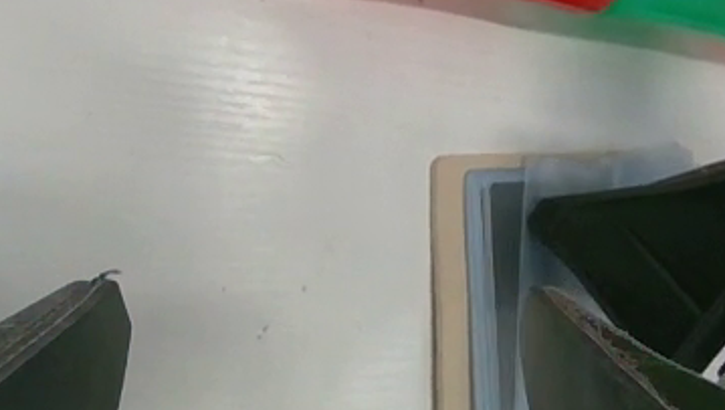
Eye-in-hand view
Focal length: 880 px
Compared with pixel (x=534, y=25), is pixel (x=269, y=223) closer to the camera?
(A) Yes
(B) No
(A) Yes
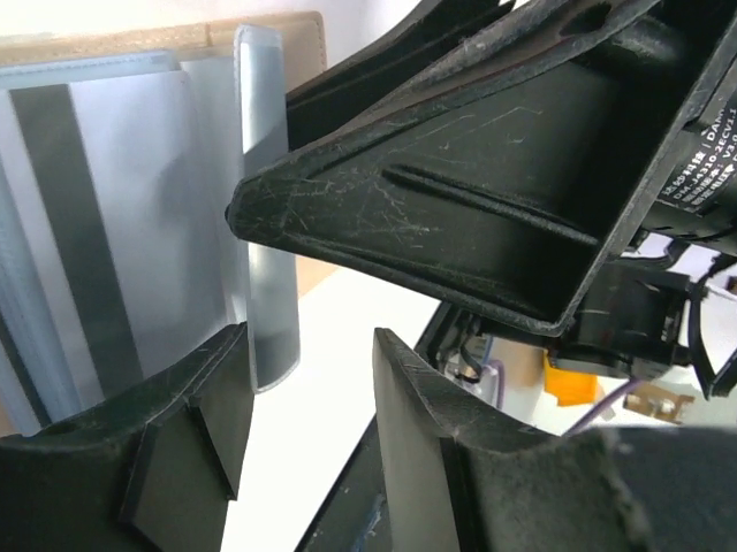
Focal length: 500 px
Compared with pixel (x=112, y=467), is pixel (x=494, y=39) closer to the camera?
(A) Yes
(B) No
(B) No
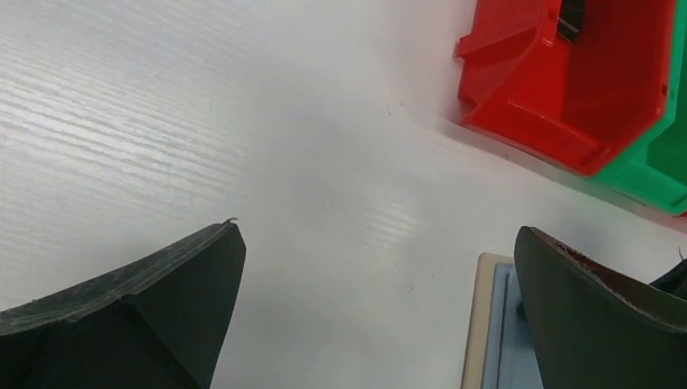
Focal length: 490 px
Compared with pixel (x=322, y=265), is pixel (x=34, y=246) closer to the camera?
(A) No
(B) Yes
(B) Yes
